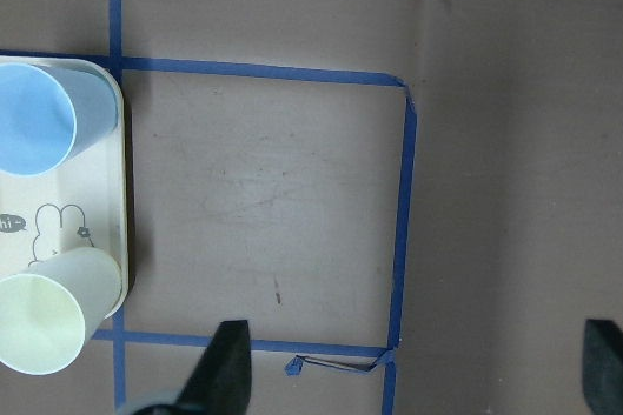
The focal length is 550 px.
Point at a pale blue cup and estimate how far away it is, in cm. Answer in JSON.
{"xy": [55, 109], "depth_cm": 44.4}
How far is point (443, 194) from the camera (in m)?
0.46
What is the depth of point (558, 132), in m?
0.45
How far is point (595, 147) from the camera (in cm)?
45.0
